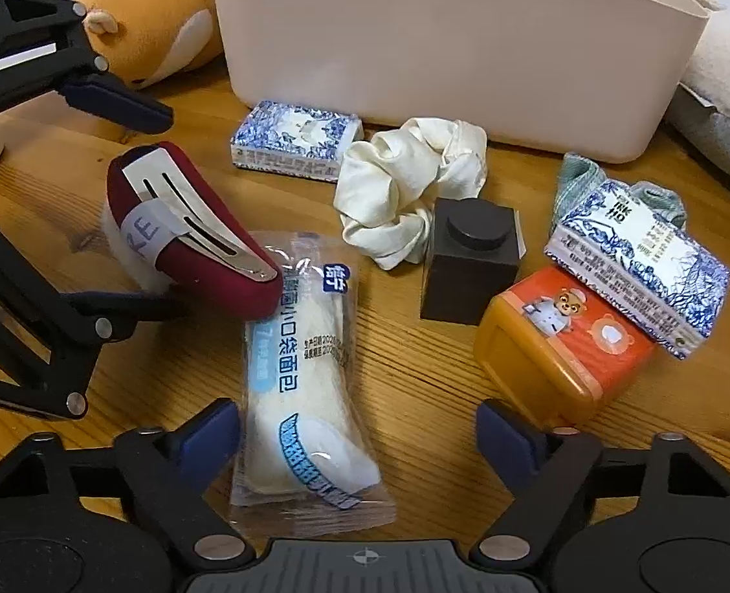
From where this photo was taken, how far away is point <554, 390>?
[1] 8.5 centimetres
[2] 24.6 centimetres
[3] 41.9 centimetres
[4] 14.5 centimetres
4
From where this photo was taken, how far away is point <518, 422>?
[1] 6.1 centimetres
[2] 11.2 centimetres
2
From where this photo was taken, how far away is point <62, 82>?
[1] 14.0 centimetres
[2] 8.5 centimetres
1
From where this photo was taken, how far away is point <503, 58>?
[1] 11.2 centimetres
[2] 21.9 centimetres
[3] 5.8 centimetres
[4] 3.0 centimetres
2
